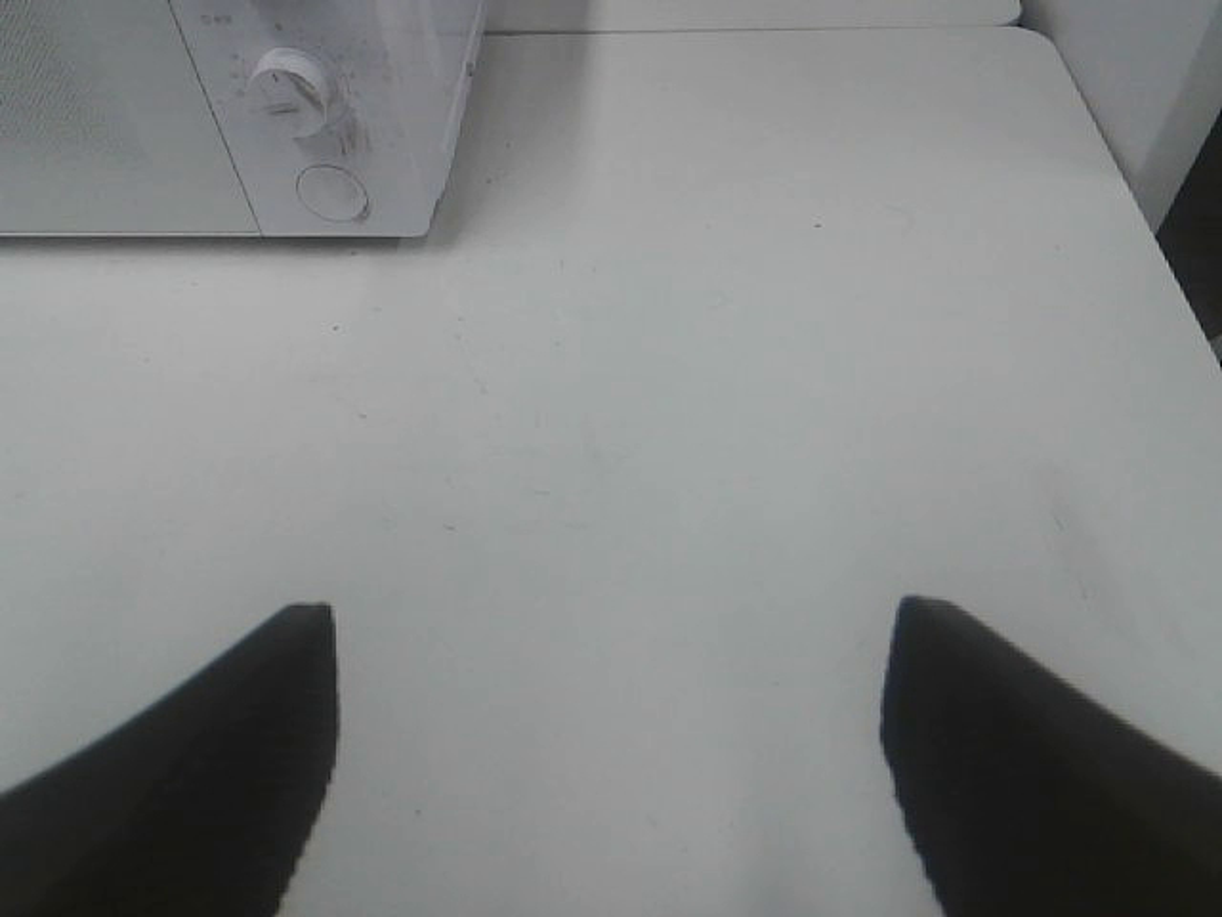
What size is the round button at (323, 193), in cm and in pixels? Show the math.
True size ≈ 3.5 cm
Opposite edges: (298, 193), (365, 193)
Apparent size = 365 − 298 = 67 px
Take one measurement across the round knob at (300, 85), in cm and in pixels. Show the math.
True size ≈ 3.7 cm
Opposite edges: (275, 124), (319, 59)
Apparent size = √((319 − 275)² + (124 − 59)²) = 78 px
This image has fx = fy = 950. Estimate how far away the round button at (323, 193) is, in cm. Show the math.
Distance from the camera = focal length × true size ÷ apparent size = 950 × 3.5 ÷ 67 = 49.6 cm
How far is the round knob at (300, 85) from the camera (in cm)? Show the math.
Distance from the camera = focal length × true size ÷ apparent size = 950 × 3.7 ÷ 78 = 45.1 cm
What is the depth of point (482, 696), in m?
0.367
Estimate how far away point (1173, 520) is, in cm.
40.9
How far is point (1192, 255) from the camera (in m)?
0.598
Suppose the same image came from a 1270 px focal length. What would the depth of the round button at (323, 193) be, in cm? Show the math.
Distance from the camera = focal length × true size ÷ apparent size = 1270 × 3.5 ÷ 67 = 66.3 cm
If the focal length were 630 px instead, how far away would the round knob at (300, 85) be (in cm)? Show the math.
Distance from the camera = focal length × true size ÷ apparent size = 630 × 3.7 ÷ 78 = 29.9 cm
